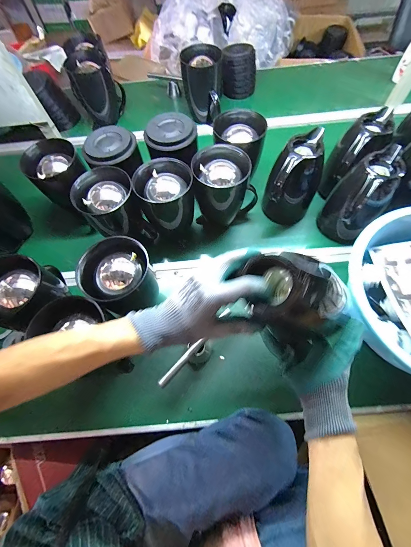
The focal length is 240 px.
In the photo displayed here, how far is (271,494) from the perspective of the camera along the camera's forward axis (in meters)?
0.345

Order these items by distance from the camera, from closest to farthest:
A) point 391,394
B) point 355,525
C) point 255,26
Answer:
point 355,525 → point 391,394 → point 255,26

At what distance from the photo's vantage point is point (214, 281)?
0.951 feet

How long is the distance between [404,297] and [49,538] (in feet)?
2.404

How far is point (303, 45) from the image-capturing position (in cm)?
143.9

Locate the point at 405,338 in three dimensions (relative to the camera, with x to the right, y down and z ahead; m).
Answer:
(0.395, 0.130, 0.474)

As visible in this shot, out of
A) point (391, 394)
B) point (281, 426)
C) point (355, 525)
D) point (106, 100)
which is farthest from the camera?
point (106, 100)

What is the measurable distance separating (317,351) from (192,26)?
5.957 feet

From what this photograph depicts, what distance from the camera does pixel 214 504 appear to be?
0.352m

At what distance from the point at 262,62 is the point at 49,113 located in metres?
1.028

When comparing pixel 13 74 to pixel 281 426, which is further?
pixel 13 74

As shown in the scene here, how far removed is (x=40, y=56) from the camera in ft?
3.682

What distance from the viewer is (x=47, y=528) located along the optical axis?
363 millimetres

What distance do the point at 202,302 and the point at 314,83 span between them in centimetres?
102.8

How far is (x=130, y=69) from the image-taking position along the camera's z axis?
1.246 m

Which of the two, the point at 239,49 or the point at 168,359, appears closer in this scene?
the point at 168,359

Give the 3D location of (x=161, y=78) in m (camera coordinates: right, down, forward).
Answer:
(-0.168, -0.750, 0.921)

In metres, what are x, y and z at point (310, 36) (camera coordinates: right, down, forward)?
(0.617, -1.400, 1.415)

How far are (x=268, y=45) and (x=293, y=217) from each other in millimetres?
1106

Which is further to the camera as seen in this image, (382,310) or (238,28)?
(238,28)

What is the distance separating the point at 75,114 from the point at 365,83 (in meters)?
1.113

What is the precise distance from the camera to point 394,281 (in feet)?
1.665

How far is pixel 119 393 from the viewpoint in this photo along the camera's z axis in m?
0.514
